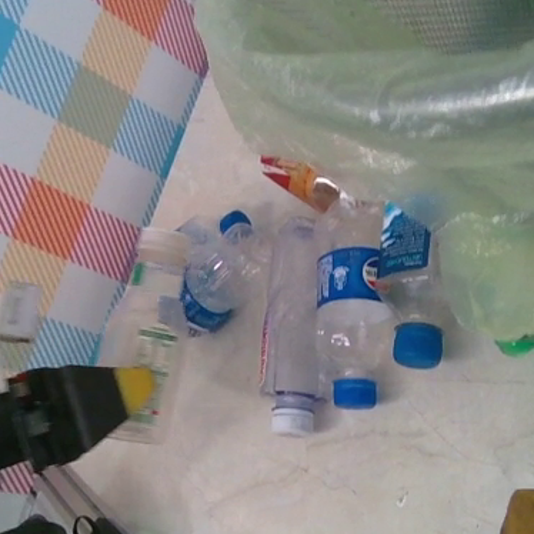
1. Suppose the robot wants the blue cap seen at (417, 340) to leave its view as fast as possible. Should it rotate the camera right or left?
Left
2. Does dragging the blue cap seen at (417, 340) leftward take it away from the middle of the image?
No
